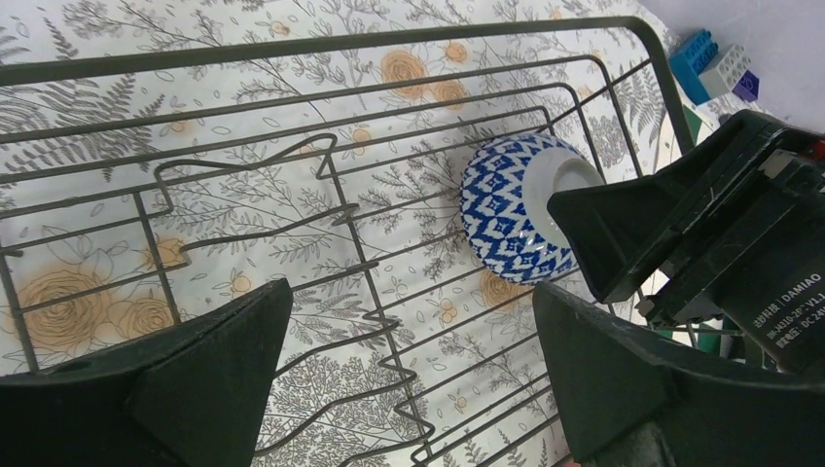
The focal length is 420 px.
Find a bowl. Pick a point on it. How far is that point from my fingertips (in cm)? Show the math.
Where the fingertips would meet: pixel (408, 290), depth ≈ 14.9 cm
Bowl: pixel (525, 165), depth ≈ 27.0 cm
Forward = object depth − fingertip depth = 27.0 − 14.9 = 12.1 cm
Right of the fingertips ≈ 7.4 cm
Down from the fingertips ≈ -6.5 cm
Total distance = √(forward² + right² + down²) = √(12.1² + 7.4² + (-6.5)²) = 15.6 cm
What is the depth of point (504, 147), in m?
0.283
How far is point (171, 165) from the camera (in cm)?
25.0
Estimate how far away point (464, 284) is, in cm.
32.0
